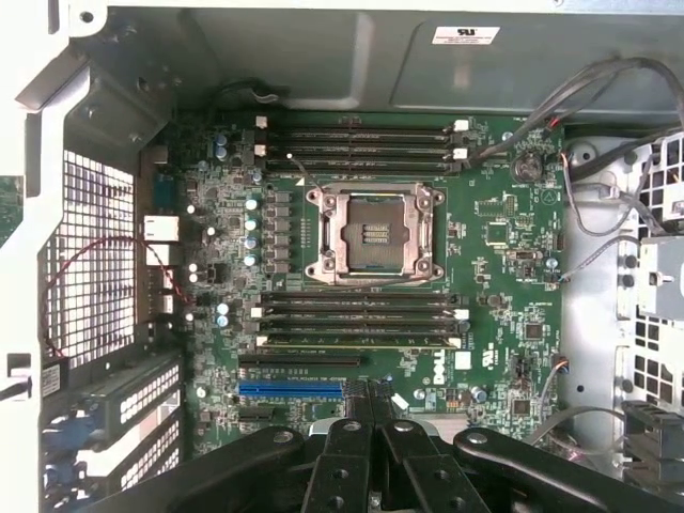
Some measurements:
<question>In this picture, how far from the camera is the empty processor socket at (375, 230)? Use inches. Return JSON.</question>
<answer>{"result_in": 12.4}</answer>
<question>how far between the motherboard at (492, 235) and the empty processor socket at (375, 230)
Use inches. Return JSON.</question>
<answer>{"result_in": 3.5}</answer>
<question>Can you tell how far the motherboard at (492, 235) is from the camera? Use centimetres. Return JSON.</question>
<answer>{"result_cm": 31.9}</answer>
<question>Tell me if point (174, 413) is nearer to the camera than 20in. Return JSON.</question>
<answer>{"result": true}</answer>
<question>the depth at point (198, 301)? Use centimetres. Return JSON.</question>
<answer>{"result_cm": 30.2}</answer>
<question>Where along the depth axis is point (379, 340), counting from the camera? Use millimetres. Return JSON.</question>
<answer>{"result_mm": 317}</answer>
